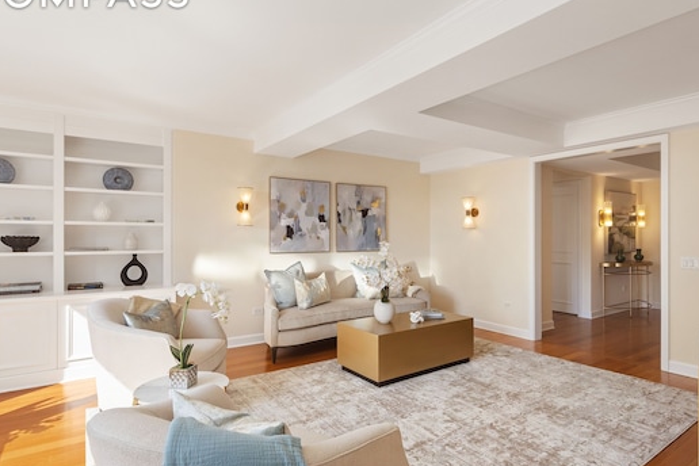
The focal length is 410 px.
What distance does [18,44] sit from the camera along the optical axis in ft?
9.62

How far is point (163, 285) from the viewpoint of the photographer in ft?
15.4

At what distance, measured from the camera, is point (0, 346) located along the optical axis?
12.2 ft

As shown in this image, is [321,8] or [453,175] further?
[453,175]

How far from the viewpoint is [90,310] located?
10.2 ft

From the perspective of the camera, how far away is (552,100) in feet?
12.2

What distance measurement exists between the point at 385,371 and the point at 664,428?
80.8 inches

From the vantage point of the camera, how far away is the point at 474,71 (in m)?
2.56

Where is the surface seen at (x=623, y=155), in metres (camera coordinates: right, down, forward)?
(3.71, -1.05, 5.33)

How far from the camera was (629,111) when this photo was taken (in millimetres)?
3905

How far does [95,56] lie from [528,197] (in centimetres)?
469

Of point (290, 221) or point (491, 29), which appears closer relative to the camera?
point (491, 29)

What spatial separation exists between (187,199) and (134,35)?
228 centimetres

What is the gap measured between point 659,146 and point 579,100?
1.78 metres

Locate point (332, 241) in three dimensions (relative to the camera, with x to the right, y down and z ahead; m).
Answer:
(-0.22, 0.13, 5.78)

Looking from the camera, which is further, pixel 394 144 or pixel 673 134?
pixel 394 144

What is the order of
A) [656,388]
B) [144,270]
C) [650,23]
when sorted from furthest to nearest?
[144,270] → [656,388] → [650,23]

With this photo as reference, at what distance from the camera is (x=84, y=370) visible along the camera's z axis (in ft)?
13.2

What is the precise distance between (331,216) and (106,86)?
295cm

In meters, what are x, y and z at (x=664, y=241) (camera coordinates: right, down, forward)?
(3.15, 0.09, 3.90)

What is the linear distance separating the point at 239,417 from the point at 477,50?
2181 millimetres

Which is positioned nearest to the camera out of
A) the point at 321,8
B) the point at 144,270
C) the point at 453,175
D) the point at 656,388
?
the point at 321,8

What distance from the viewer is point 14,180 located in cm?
425
